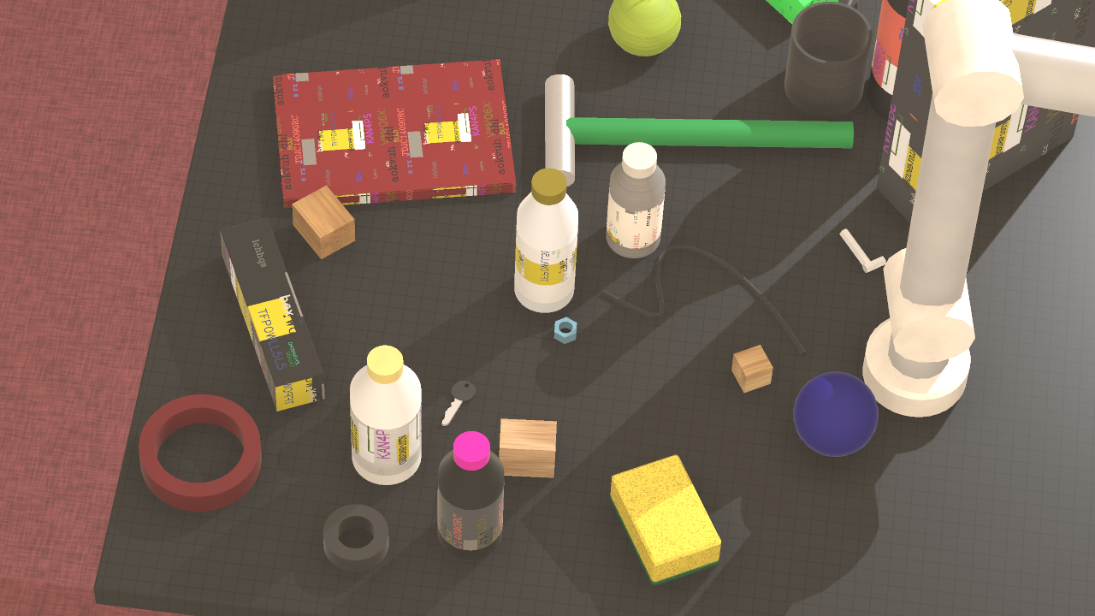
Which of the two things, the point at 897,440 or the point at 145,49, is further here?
the point at 145,49

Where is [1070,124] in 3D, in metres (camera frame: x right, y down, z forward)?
(0.478, -0.168, 3.258)

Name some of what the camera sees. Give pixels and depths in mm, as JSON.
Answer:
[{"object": "hex key", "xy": [861, 253], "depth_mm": 3190}]

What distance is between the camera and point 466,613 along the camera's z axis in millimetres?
2977

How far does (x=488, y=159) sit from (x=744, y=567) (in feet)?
1.548

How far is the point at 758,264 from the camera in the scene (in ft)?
10.464

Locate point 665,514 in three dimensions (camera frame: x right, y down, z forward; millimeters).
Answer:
(99, 174, 2994)

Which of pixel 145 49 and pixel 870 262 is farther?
pixel 145 49

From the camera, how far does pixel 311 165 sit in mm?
3221

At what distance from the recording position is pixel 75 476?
4.081m

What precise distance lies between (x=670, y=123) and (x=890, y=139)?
0.207 m

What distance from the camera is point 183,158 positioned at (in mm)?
4345

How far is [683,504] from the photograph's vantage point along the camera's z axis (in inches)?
118.13

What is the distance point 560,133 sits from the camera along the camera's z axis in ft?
10.610

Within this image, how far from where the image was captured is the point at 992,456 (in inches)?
121.27

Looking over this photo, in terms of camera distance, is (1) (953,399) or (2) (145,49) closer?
(1) (953,399)

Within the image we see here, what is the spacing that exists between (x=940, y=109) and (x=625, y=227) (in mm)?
473

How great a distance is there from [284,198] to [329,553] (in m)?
0.373
